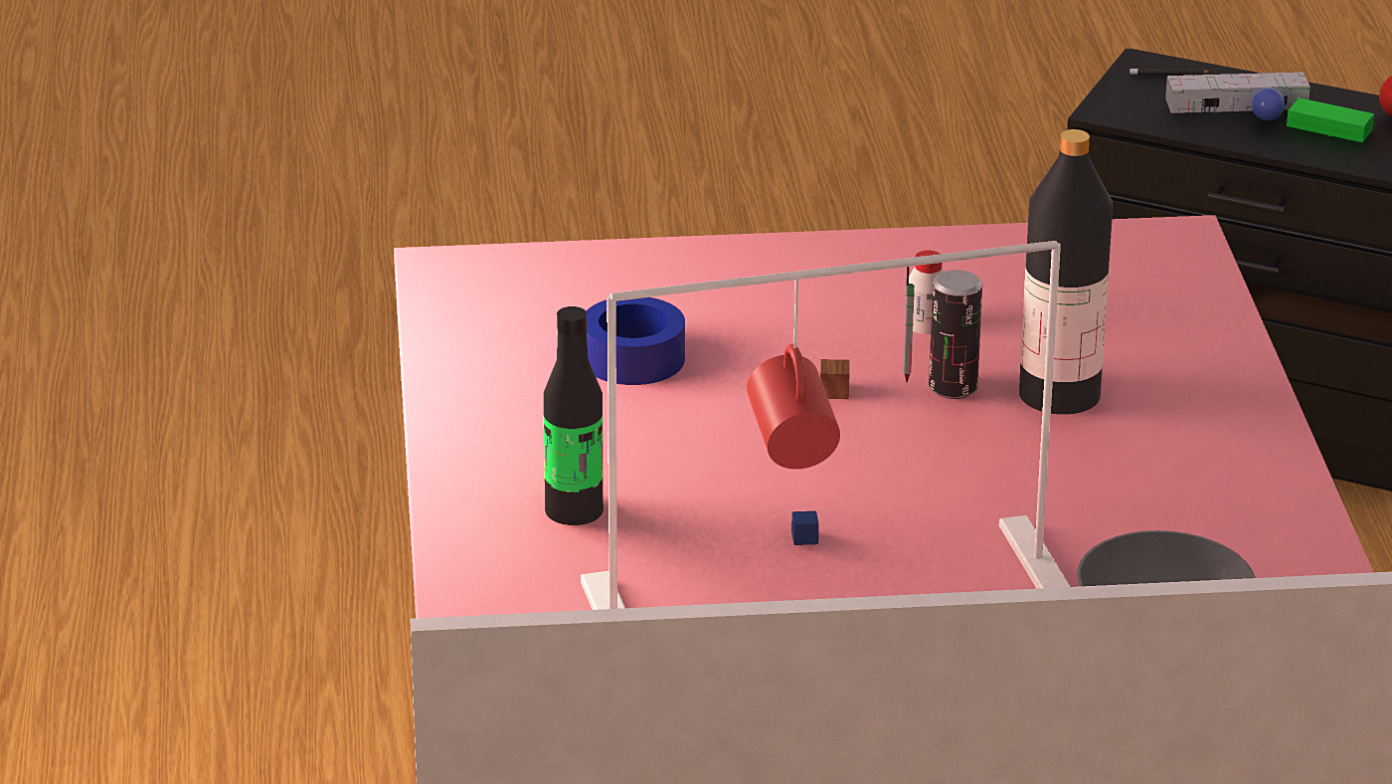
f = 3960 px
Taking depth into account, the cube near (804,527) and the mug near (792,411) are 27 centimeters apart.
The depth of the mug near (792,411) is 377 centimeters.
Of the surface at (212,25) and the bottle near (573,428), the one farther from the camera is the surface at (212,25).
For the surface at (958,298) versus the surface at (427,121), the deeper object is the surface at (427,121).
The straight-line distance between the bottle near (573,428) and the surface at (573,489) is 7 centimeters.
